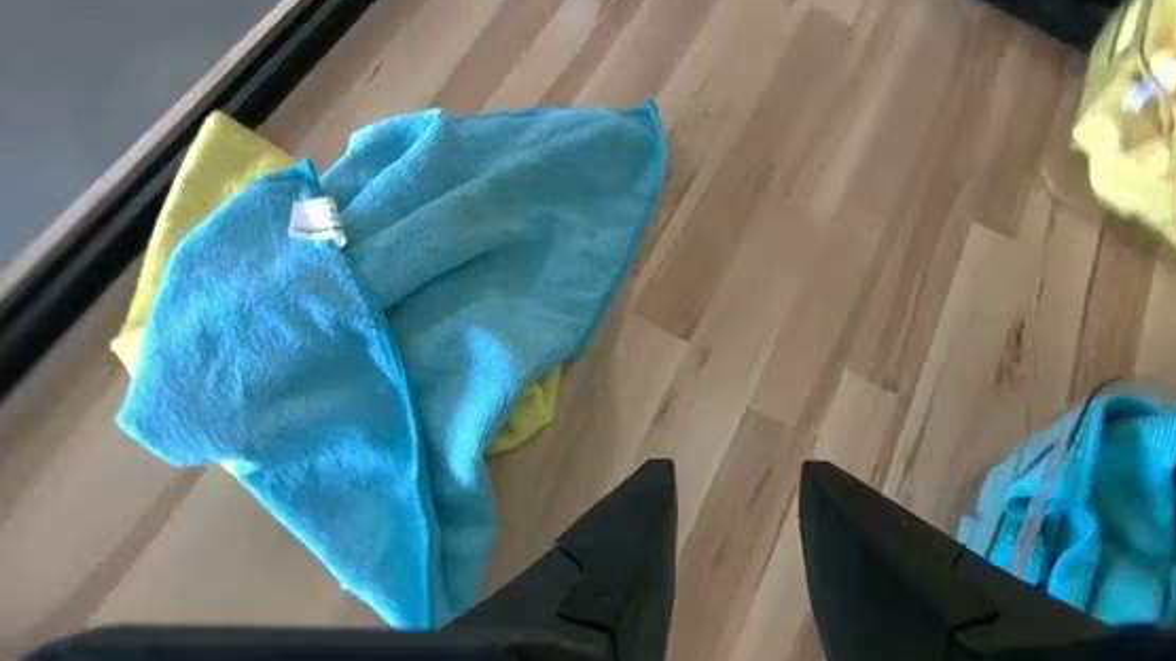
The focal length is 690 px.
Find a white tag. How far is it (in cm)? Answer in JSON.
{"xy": [318, 225], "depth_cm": 31.7}
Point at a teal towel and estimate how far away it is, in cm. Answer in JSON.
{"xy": [342, 361], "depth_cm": 31.0}
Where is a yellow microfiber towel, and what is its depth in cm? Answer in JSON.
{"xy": [234, 157], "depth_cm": 34.6}
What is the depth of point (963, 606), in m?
0.062
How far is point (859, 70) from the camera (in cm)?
48.4
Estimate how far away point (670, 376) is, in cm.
38.1
